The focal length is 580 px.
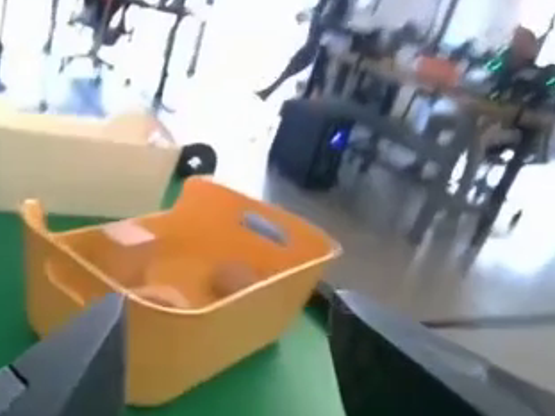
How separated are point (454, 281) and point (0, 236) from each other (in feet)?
9.338

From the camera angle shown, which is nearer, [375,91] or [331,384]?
[331,384]

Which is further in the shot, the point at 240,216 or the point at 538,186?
the point at 538,186

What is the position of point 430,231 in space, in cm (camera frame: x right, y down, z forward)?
(90.0, 14.2, 365.2)

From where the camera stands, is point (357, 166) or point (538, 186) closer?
point (357, 166)

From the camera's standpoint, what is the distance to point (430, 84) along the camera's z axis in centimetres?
350.5

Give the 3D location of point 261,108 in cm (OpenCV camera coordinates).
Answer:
(-13.9, -74.8, 439.2)

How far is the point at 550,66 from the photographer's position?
363.4cm

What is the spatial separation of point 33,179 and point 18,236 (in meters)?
0.051

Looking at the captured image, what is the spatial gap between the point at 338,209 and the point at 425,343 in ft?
11.309

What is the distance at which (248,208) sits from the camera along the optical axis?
476 millimetres

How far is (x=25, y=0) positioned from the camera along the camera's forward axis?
11.528 feet

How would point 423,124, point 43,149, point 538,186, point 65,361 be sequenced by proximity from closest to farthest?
point 65,361 → point 43,149 → point 423,124 → point 538,186

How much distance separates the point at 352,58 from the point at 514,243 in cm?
157.1

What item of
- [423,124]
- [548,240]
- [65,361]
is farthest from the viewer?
[548,240]

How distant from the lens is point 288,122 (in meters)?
3.762

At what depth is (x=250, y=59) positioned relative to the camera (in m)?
4.398

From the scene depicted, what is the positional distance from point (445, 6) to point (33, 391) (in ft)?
14.609

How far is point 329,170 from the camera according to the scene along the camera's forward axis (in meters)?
3.769

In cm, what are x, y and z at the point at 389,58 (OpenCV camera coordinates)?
(67.9, -93.3, 377.6)

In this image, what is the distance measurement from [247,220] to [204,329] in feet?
0.633

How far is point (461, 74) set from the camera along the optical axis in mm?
3620

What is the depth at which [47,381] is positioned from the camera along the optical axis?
67mm
